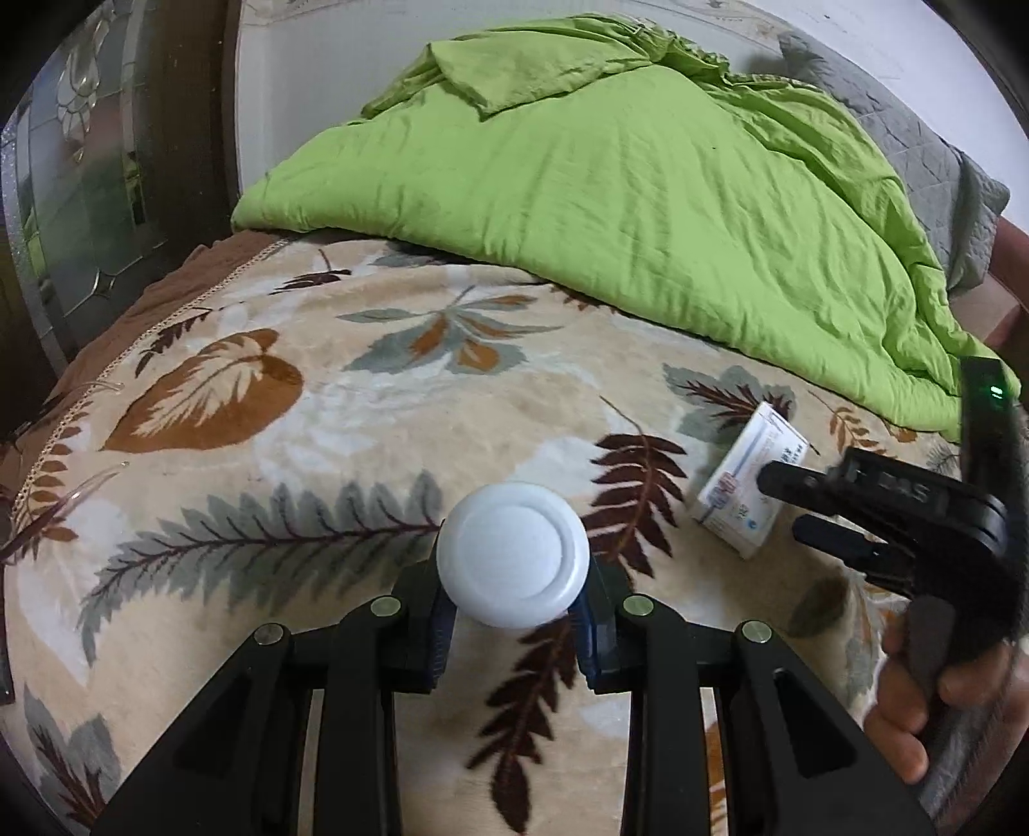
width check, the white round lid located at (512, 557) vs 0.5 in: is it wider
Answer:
yep
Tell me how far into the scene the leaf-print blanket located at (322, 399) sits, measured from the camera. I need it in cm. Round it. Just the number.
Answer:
23
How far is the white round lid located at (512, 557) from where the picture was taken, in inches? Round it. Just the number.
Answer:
3
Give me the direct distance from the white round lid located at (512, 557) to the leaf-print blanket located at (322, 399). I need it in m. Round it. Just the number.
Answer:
0.20
